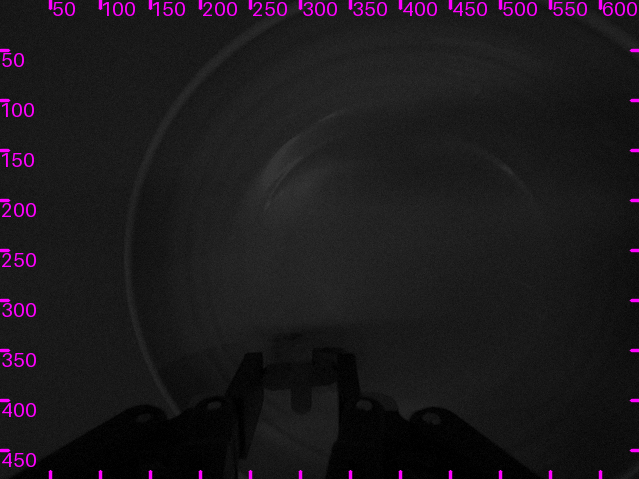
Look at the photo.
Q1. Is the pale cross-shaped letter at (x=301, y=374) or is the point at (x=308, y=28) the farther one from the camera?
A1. The pale cross-shaped letter at (x=301, y=374).

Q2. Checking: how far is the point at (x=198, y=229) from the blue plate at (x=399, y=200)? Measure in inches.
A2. About 3.1in.

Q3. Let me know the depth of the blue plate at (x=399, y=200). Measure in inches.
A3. About 5.7in.

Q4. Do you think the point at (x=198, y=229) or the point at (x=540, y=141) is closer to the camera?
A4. The point at (x=540, y=141).

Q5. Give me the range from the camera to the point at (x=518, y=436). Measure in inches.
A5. About 6.0in.

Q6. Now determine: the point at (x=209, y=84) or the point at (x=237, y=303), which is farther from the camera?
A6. The point at (x=237, y=303).

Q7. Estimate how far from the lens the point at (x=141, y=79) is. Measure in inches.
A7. About 6.0in.

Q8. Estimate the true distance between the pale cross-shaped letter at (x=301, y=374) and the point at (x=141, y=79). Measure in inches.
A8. About 5.2in.

